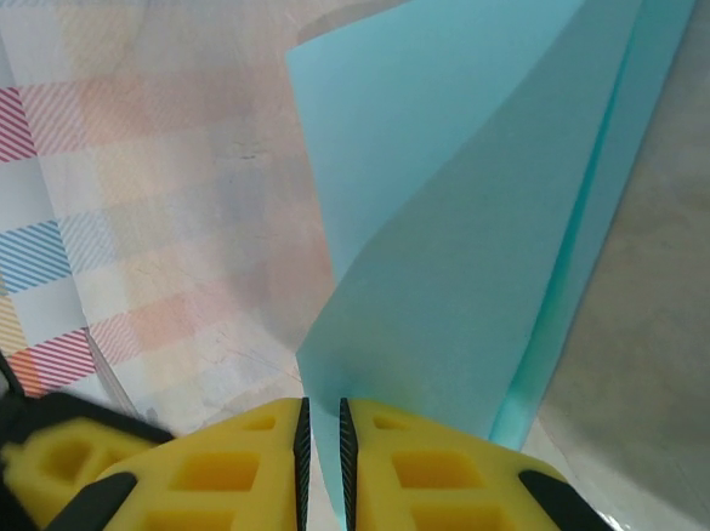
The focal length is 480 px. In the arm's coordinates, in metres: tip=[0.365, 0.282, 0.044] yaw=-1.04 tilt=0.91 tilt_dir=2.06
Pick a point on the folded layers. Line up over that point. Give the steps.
Folded layers: pixel (482, 193)
Spot straight below the gripper: (380, 388)
Gap right in the image ≈ 0.009 m
Gap up in the image ≈ 0.043 m
Image right, in the arm's axes = (cos(yaw), sin(yaw)) = (cos(-1.04), sin(-1.04)) = (0.506, -0.862)
Image up, in the arm's axes = (-sin(yaw), cos(yaw)) = (0.862, 0.506)
Move = gap right * image right + gap up * image up = 0.009 * (0.506, -0.862) + 0.043 * (0.862, 0.506) = (0.042, 0.014) m
Goal = tip + move = (0.365, 0.282) + (0.042, 0.014) = (0.407, 0.296) m
Distance to move = sqrt(0.042^2 + 0.014^2) = 0.044 m
Lined up before moving (within 0.02 m)? 0.044 >= 0.02, so no
